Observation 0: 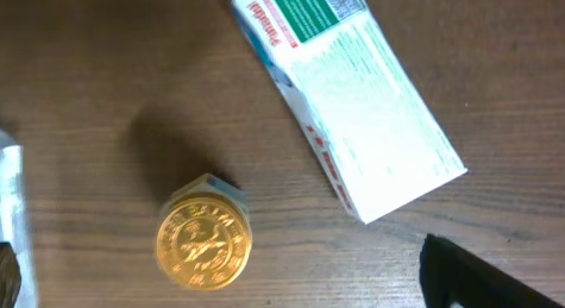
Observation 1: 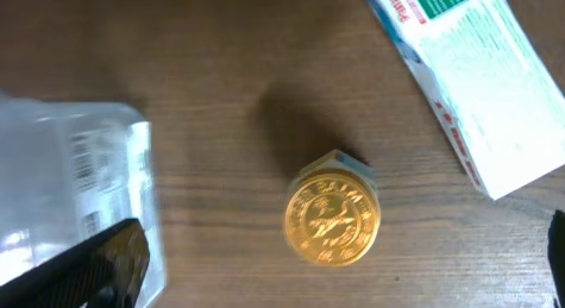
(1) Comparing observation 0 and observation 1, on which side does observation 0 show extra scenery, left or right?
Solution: right
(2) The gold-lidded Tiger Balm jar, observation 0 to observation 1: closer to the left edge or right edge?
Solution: right edge
